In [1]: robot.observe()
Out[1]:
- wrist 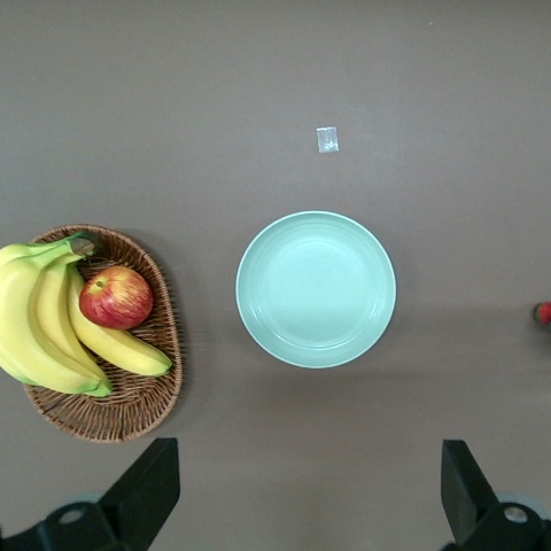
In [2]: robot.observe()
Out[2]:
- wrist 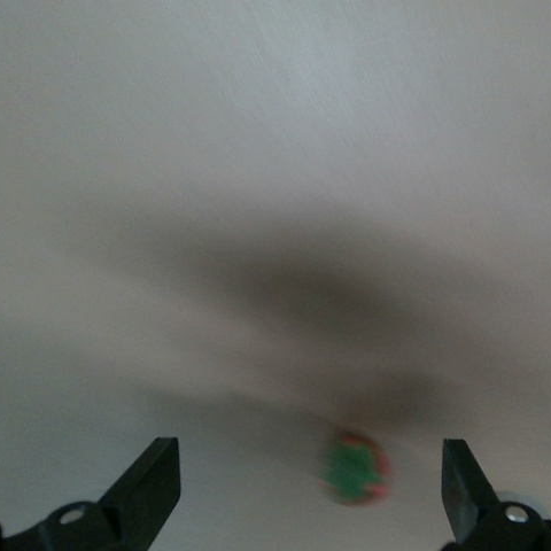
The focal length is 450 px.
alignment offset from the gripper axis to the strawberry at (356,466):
19 mm to the right; 37 mm down
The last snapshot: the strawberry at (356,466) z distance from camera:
225 mm
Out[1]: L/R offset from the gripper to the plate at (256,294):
96 mm to the left
